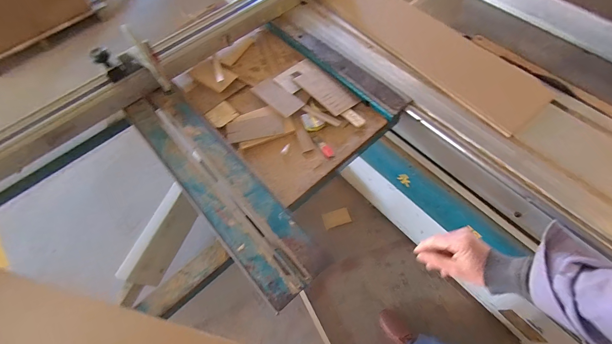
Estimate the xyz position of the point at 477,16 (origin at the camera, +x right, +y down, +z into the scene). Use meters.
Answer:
(0.528, -0.480, 0.890)

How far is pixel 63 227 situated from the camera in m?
1.58

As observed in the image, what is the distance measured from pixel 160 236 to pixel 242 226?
819mm

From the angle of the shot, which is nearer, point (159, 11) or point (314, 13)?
point (314, 13)

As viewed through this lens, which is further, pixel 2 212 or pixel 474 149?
pixel 2 212

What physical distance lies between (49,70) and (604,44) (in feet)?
10.06

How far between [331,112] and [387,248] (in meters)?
0.85

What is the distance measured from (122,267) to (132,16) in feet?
6.63

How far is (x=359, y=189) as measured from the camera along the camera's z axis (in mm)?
1450

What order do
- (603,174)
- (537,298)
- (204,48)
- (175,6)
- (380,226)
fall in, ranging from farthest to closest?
(175,6), (380,226), (204,48), (603,174), (537,298)

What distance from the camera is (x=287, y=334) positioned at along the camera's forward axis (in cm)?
123.9

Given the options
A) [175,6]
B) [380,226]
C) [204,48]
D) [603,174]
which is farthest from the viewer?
[175,6]

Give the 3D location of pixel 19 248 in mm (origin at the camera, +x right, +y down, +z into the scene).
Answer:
(-1480, 393, 1492)

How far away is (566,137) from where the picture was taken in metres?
0.70

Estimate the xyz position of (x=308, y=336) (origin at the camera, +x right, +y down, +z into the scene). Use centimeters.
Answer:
(0.9, 71.0, 124.8)

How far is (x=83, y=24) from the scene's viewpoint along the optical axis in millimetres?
2141

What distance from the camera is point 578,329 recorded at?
0.37 meters

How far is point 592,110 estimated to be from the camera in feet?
2.27

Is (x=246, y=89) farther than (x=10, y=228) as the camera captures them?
No

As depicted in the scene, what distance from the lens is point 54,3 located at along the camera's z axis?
6.441 feet

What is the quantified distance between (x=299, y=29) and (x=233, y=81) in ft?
0.86

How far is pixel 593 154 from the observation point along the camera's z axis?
67.1cm

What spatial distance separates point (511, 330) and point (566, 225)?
32.07 inches
